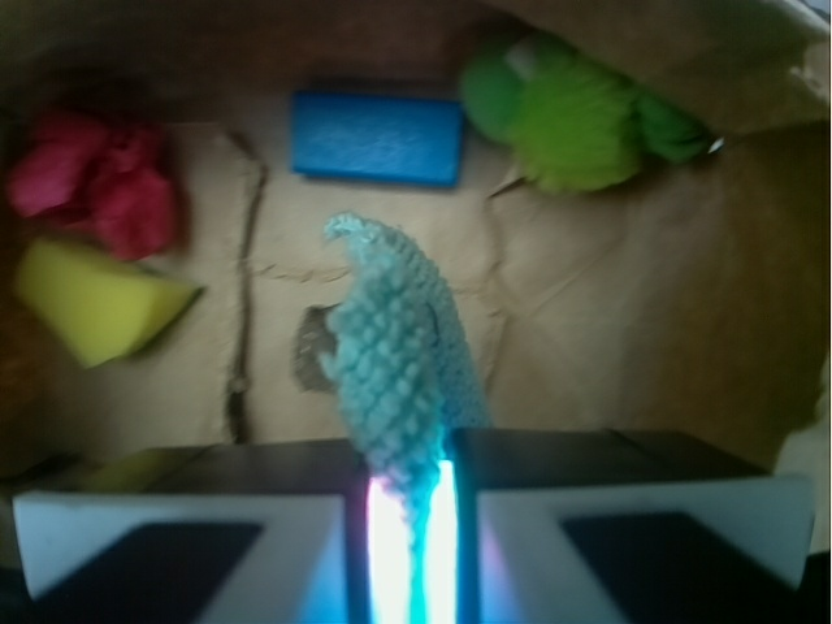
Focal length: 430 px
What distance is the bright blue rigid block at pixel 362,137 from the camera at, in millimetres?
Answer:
154 millimetres or so.
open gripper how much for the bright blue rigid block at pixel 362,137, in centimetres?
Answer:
Looks like 2.9 centimetres.
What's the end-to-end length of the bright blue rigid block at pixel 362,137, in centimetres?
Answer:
6.1 centimetres, roughly.
